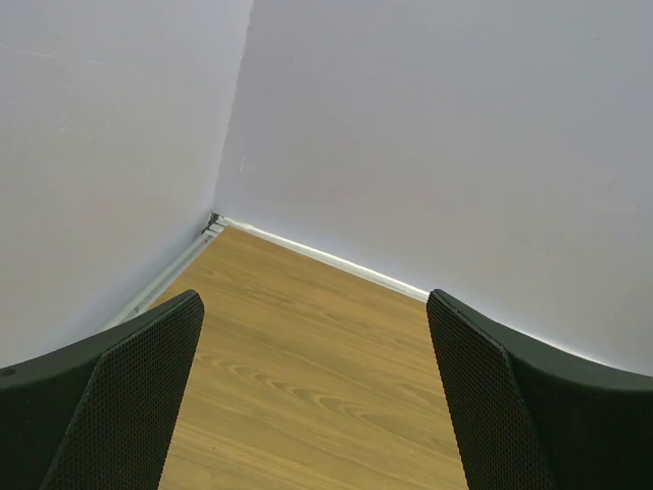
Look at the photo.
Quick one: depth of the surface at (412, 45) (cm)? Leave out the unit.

61.2

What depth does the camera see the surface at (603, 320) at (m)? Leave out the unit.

0.773

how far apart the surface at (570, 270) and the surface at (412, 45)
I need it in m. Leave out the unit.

0.493

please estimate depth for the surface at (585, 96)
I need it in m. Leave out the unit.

0.604

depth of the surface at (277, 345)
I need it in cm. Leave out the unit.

55.0

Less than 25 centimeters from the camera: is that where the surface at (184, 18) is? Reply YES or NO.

NO

